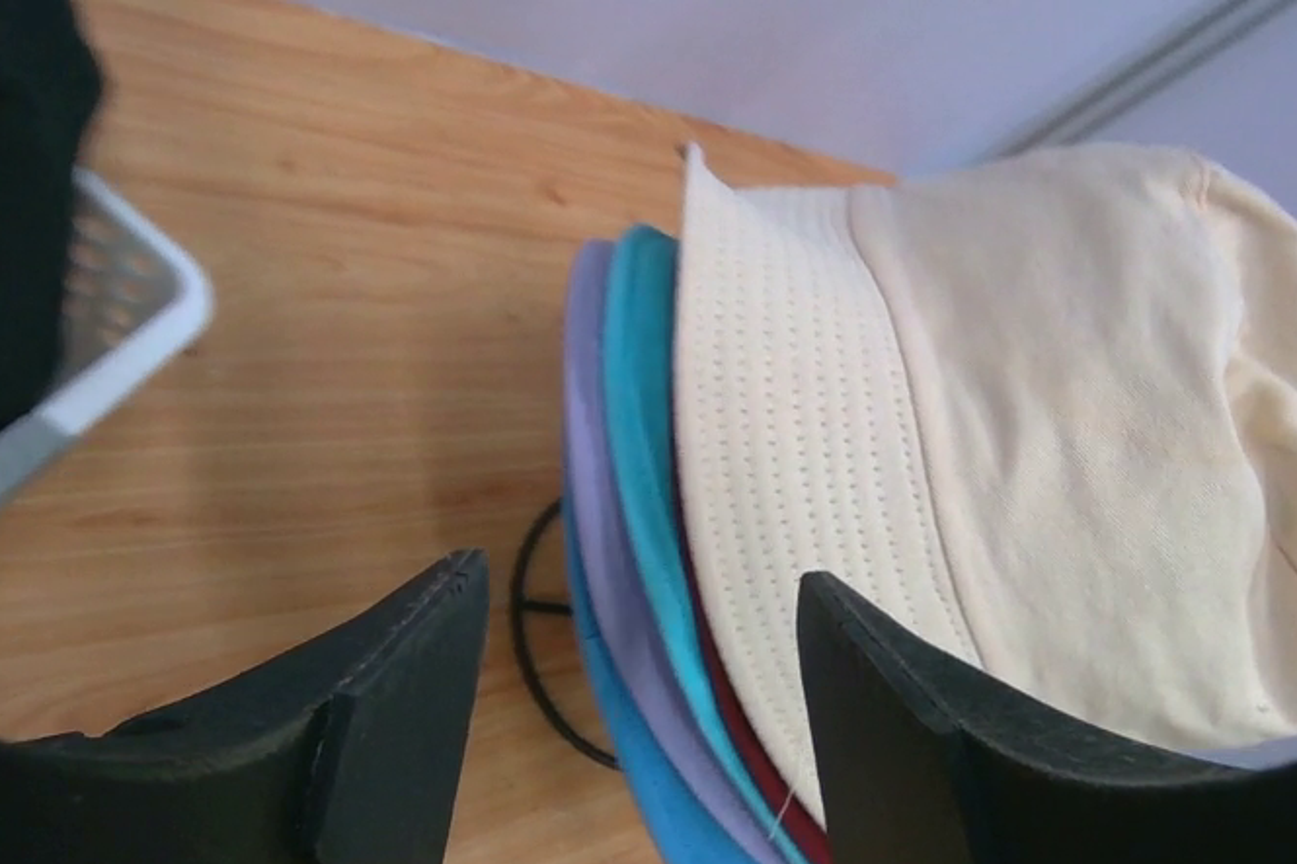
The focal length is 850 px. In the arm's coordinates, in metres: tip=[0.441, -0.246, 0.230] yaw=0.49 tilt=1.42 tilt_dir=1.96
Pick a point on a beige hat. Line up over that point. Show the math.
Beige hat: pixel (1034, 414)
Spot straight below the gripper: (303, 760)
Offset right in the image ≈ 0.099 m
Offset up in the image ≈ 0.060 m
Image right, in the arm's axes = (cos(yaw), sin(yaw)) = (cos(0.49), sin(0.49)) = (0.882, 0.471)
Image up, in the arm's axes = (-sin(yaw), cos(yaw)) = (-0.471, 0.882)
Move = offset right * image right + offset up * image up = 0.099 * (0.882, 0.471) + 0.060 * (-0.471, 0.882) = (0.059, 0.100) m
Target = tip + move = (0.441, -0.246) + (0.059, 0.100) = (0.500, -0.146) m
Distance to move = sqrt(0.059^2 + 0.100^2) = 0.116 m
Lined up to begin with (within 0.02 m)? 0.116 >= 0.02, so no
